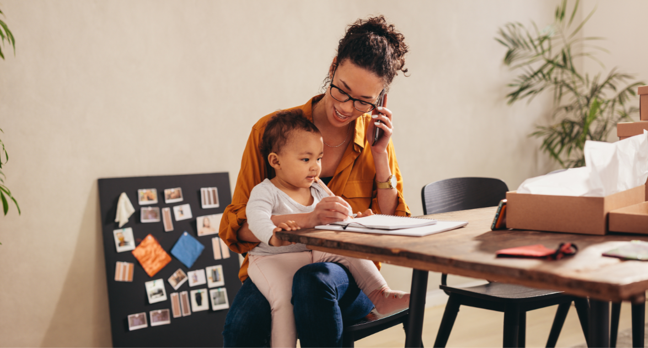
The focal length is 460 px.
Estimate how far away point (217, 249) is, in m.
2.512
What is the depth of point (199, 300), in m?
2.414
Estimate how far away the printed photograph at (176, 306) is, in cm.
235.2
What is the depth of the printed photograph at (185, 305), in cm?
237.9
